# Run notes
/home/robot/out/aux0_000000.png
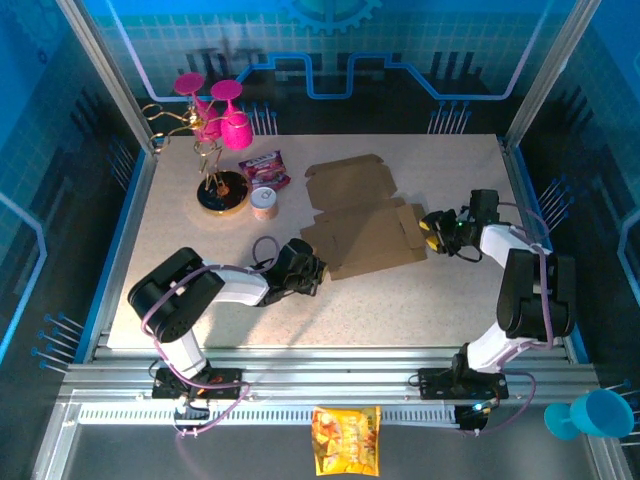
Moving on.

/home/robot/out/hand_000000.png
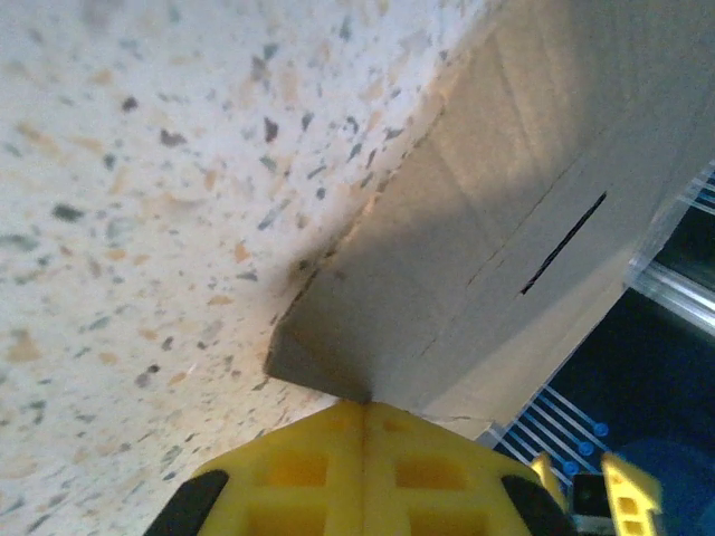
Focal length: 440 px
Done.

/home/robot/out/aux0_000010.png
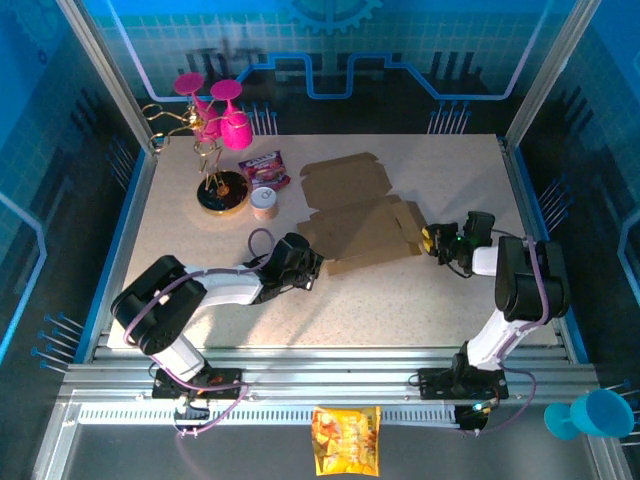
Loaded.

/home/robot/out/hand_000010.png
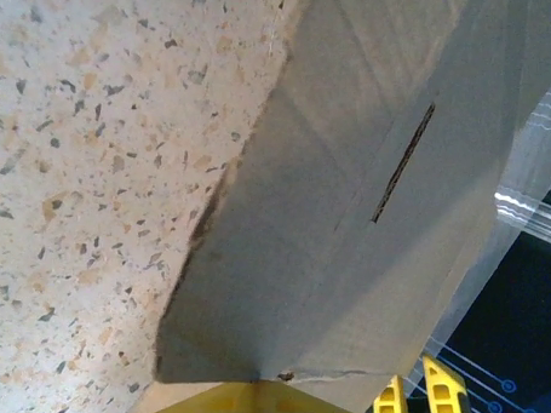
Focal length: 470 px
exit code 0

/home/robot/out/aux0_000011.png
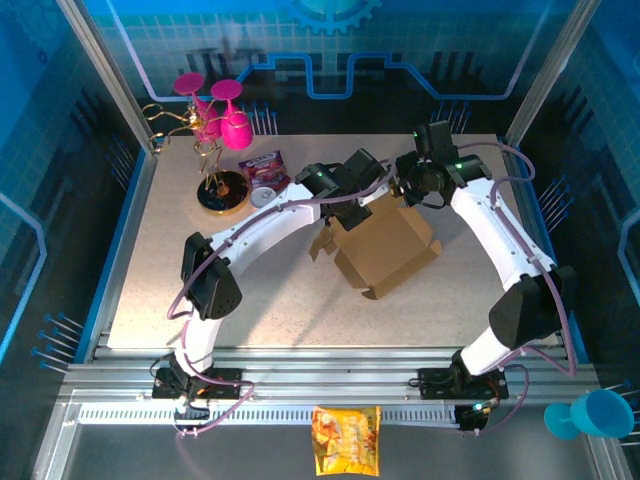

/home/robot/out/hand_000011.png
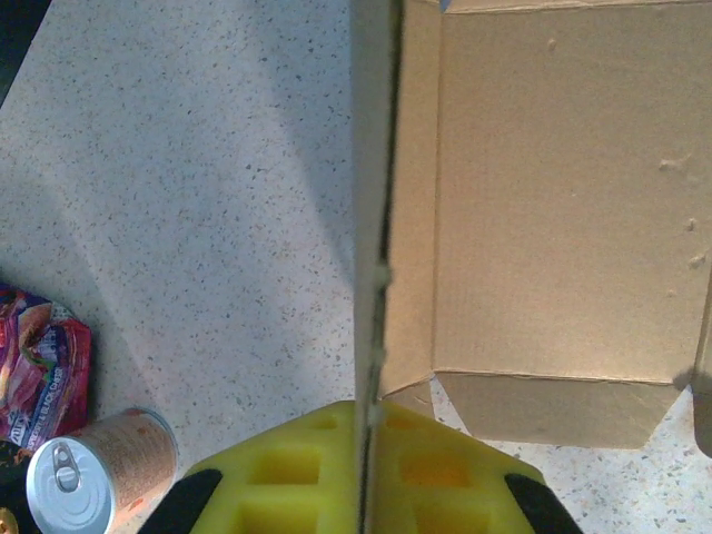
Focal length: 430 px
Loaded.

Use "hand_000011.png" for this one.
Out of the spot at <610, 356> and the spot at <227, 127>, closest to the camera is the spot at <610, 356>.
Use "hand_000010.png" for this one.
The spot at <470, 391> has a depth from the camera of 657 millimeters.
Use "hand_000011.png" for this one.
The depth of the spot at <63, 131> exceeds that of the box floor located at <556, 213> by 140 millimeters.
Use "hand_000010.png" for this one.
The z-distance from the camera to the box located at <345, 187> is 172 millimeters.
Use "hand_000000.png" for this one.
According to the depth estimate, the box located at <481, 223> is 104 millimeters from the camera.
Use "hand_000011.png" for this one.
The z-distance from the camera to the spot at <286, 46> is 306 millimeters.
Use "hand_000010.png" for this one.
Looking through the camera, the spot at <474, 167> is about 287 millimeters away.
